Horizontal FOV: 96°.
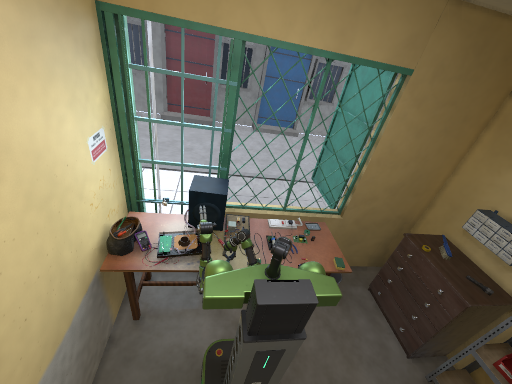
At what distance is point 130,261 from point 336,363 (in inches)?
71.07

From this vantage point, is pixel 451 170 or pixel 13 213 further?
pixel 451 170

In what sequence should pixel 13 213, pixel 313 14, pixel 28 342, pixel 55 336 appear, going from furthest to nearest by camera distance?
1. pixel 313 14
2. pixel 55 336
3. pixel 28 342
4. pixel 13 213

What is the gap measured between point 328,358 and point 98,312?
1796 millimetres

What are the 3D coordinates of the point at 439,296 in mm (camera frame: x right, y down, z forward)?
(1414, 805, 1790)

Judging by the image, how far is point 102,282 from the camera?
5.204ft

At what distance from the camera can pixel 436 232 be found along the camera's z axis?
7.559ft

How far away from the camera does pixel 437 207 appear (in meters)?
2.313

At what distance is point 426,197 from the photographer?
2341 mm

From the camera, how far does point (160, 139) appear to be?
490.4 cm

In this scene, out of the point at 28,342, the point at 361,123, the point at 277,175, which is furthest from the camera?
the point at 277,175

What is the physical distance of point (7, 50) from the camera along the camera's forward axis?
2.421 feet

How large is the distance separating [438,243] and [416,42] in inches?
65.64

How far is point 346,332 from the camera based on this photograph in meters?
2.142

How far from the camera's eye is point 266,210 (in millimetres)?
2226

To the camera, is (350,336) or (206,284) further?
(350,336)

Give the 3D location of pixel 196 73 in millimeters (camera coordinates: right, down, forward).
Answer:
(-1469, -2926, 5736)

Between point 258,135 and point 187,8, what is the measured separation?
195.02 inches

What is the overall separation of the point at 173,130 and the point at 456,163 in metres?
5.154

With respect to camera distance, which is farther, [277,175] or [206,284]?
[277,175]

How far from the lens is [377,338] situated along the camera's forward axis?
2147mm

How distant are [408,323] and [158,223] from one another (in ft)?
7.534

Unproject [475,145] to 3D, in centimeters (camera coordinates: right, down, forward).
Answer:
(191.1, -40.5, 202.3)
